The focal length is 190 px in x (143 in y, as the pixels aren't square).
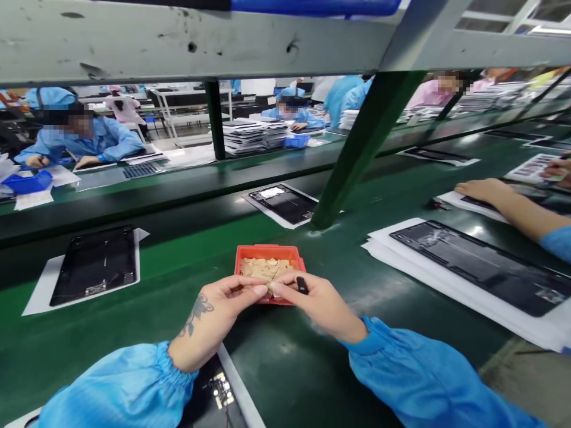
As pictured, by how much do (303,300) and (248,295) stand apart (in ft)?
0.24

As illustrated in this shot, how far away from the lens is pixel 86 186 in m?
0.63

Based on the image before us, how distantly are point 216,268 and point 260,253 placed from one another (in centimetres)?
11.0

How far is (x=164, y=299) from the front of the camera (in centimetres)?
32.3

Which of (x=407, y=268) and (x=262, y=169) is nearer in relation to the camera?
(x=407, y=268)

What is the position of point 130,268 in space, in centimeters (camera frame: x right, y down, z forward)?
(-35.8, 17.0, 36.8)

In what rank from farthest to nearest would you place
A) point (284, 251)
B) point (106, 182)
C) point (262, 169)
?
point (262, 169)
point (106, 182)
point (284, 251)

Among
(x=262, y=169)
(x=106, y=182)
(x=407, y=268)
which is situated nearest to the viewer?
(x=407, y=268)

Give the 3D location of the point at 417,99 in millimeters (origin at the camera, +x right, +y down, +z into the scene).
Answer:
(1177, -1410, 2112)

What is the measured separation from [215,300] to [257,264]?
0.687 ft

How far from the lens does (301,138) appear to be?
1.19 m

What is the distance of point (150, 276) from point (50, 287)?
21.0 centimetres

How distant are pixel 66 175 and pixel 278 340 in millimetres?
1236

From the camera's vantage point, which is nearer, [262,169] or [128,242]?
[128,242]

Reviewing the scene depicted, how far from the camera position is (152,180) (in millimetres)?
814

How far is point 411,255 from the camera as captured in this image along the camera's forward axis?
49.7 cm

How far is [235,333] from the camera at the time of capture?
0.31 m

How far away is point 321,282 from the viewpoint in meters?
0.28

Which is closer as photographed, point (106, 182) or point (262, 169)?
point (106, 182)

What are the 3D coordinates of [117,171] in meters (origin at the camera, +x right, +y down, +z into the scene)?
(-0.821, -0.282, 0.753)

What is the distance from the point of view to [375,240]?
1.720ft

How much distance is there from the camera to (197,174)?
929mm

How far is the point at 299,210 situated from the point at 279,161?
0.70 m
